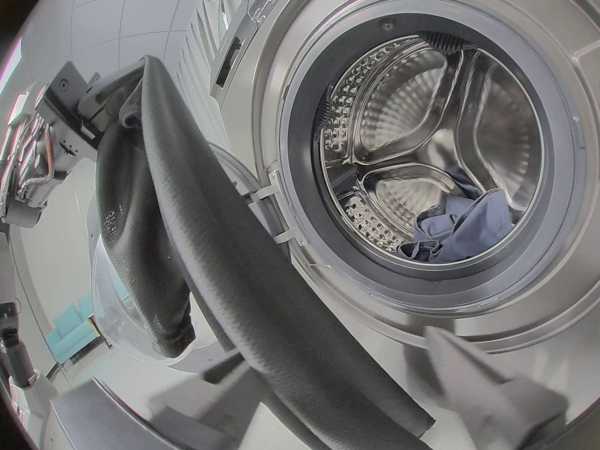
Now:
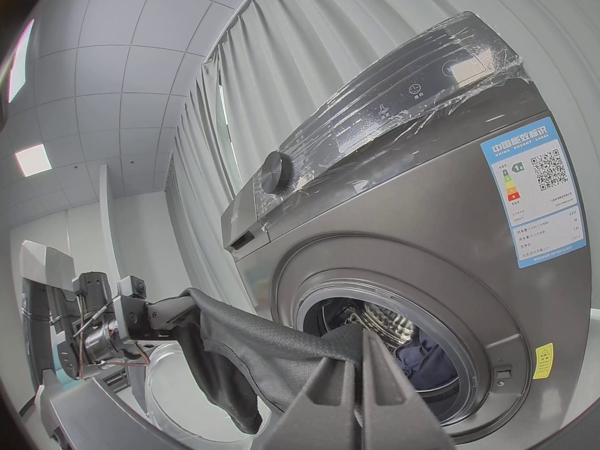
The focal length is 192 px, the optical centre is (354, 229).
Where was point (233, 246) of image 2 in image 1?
[219, 82]
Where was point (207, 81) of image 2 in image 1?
[208, 7]
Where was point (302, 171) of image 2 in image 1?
out of view
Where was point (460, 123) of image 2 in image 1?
out of view
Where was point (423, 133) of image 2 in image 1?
out of view
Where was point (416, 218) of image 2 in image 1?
out of view
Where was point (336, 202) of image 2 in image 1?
out of view
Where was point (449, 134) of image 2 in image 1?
out of view
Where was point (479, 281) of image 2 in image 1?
out of view
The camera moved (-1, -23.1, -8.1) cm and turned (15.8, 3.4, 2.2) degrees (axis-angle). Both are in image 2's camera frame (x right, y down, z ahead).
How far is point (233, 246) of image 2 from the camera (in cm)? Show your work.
Match in image 1: (219, 82)
Lens distortion: too large to triangulate
Depth ~ 39.3 cm
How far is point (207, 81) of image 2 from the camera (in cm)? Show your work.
Match in image 1: (208, 7)
Lens distortion: too large to triangulate
Depth ~ 125.2 cm
